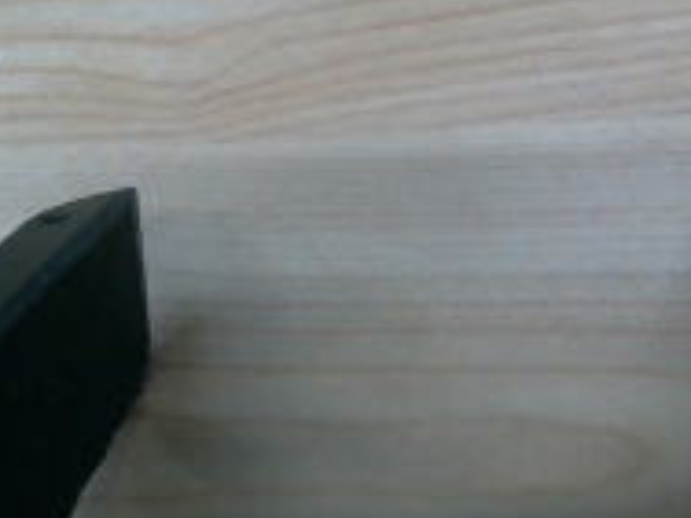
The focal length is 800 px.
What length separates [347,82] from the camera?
0.123 meters

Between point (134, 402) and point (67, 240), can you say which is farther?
point (134, 402)

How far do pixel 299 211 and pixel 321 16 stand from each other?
3.6 cm

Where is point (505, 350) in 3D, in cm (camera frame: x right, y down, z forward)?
(2.1, 1.2, 10.5)

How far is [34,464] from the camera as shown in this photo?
0.071 meters

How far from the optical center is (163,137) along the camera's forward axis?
12.0 centimetres

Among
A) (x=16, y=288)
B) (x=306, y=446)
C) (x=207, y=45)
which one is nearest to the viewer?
(x=16, y=288)

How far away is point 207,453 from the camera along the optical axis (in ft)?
0.335

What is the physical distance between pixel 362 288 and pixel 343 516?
2.9 centimetres

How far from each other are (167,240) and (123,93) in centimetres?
2.7

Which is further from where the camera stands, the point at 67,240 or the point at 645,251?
the point at 645,251

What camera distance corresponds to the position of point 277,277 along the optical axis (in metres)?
0.110

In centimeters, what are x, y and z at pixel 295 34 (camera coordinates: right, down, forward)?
(-0.8, -3.6, 12.7)

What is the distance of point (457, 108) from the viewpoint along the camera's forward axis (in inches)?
4.72

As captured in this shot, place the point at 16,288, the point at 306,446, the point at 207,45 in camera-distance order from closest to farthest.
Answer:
the point at 16,288 < the point at 306,446 < the point at 207,45

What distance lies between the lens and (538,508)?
0.319ft

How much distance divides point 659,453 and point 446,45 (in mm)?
67

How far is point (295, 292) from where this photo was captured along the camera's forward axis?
110mm

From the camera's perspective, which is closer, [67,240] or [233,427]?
[67,240]

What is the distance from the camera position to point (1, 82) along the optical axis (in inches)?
4.95

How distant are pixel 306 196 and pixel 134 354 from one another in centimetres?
3.2

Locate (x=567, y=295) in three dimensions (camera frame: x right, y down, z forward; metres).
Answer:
(0.030, 0.005, 0.107)
